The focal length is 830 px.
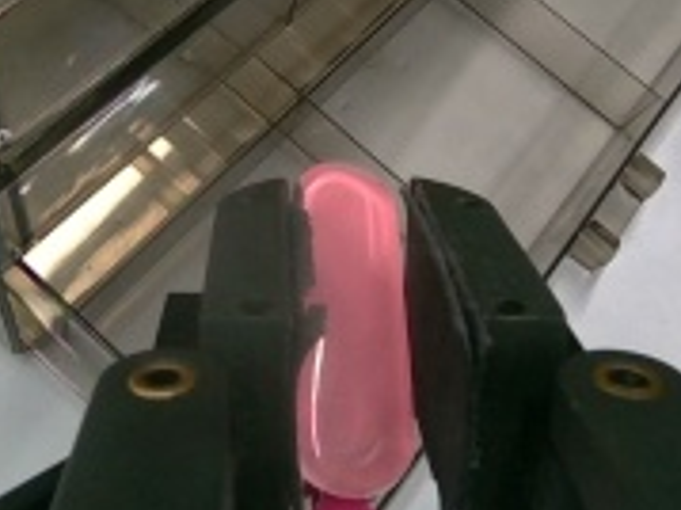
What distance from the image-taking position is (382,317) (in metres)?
0.10

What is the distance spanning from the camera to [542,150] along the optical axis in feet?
0.74

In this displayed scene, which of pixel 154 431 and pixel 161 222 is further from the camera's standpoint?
pixel 161 222

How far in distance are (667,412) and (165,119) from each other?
107 mm

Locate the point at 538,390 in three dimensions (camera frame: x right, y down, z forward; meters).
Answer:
(0.017, 0.012, 0.076)

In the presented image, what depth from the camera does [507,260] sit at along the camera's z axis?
3.36 inches

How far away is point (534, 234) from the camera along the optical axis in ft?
0.71

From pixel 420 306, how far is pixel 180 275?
105mm

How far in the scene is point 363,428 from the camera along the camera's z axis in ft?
0.30

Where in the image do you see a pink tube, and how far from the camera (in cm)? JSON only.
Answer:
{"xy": [359, 329], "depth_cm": 9.4}

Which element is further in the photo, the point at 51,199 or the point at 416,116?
the point at 416,116

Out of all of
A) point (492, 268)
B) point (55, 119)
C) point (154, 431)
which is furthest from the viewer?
point (55, 119)

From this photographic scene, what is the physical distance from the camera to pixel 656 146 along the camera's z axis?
0.24 meters

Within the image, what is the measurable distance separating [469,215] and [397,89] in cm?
13.3

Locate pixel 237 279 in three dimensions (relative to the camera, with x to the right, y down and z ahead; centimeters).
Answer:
(-1.0, 0.2, 8.0)

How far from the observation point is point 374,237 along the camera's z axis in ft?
0.32

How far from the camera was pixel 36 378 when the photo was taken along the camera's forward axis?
16.9 centimetres

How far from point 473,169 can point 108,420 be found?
16.7 cm
